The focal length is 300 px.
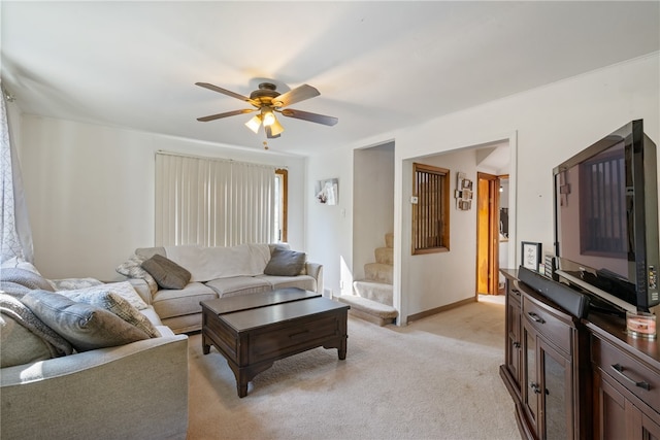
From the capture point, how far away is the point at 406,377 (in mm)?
2432

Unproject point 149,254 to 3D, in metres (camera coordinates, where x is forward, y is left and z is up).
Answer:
(3.63, 2.16, -0.41)

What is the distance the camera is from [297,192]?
17.4 feet

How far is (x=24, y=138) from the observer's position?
10.7 ft

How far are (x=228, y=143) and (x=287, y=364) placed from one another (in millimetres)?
3156

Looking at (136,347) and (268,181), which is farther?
(268,181)

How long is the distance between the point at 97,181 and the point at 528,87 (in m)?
4.58

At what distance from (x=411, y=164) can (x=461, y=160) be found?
1274 mm

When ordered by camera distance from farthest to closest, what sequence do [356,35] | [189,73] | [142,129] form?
1. [142,129]
2. [189,73]
3. [356,35]

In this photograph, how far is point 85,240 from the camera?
357 centimetres

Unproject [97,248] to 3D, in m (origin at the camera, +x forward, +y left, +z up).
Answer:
(3.63, 2.78, -0.35)

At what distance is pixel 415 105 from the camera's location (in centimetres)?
284

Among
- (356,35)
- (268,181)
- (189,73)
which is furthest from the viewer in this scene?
(268,181)

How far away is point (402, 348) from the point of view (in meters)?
2.97

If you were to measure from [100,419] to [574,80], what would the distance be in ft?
11.4

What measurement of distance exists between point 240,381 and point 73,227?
2.91m

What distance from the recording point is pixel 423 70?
2.16 meters

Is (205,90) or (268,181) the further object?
(268,181)

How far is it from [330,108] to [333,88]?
0.49 m

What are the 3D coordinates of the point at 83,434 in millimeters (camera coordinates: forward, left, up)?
(1251, 1018, -884)

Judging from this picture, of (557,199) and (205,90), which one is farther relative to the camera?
(205,90)

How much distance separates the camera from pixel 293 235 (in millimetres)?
5242

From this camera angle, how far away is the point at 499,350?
292 cm
